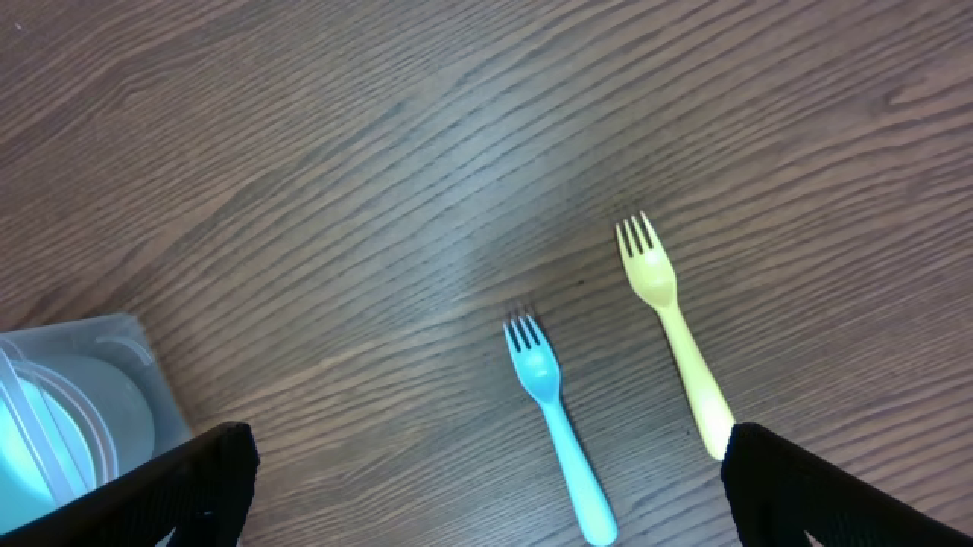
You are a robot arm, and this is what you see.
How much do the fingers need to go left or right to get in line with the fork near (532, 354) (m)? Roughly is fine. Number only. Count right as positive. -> 0.03
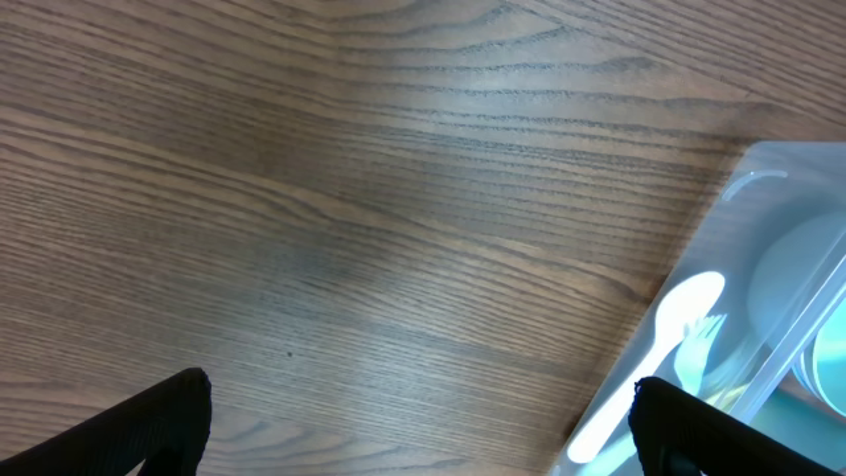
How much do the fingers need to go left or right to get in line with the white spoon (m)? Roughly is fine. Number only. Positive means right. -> 0.17
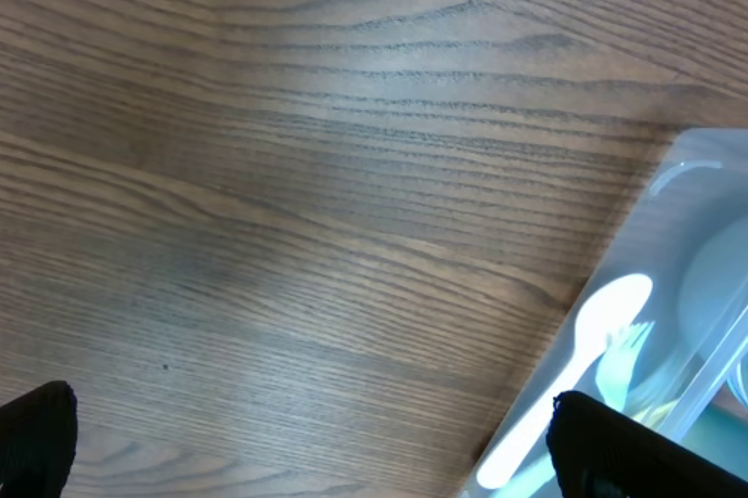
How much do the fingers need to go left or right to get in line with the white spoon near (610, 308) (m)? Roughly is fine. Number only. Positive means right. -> 0.17
